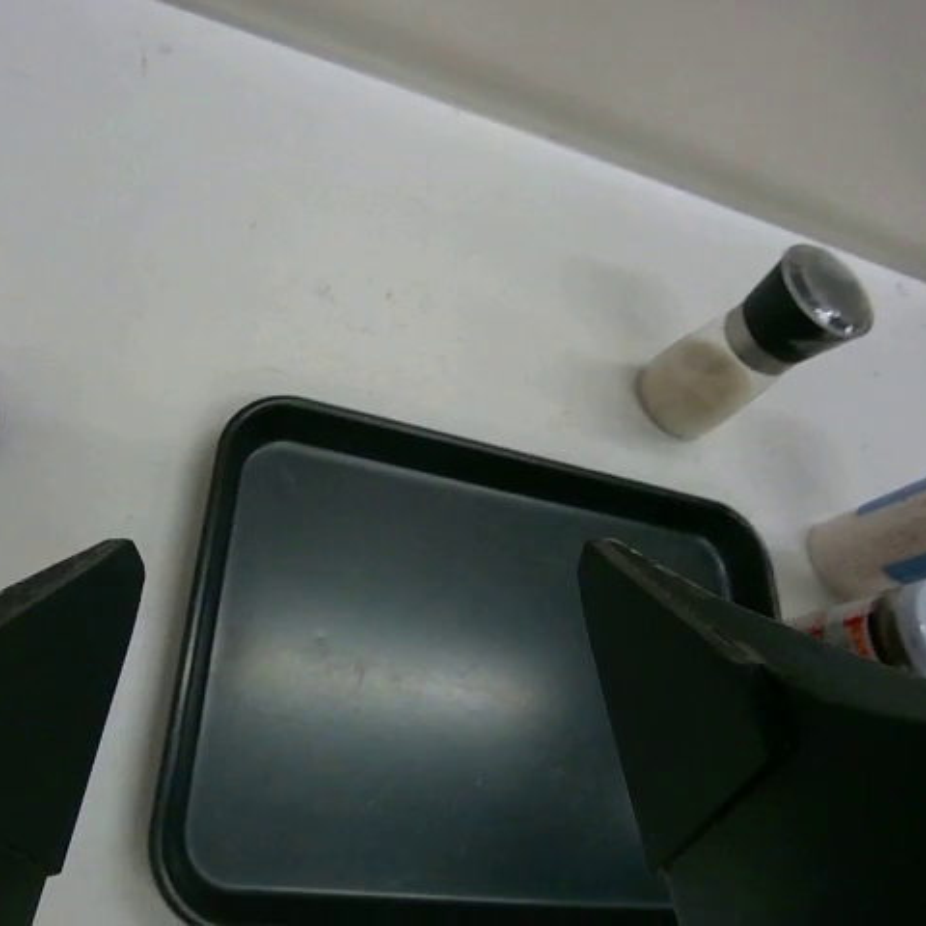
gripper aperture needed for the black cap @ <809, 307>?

6.6 centimetres

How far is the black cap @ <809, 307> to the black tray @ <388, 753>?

32.0 centimetres

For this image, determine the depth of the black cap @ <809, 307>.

40.1 centimetres

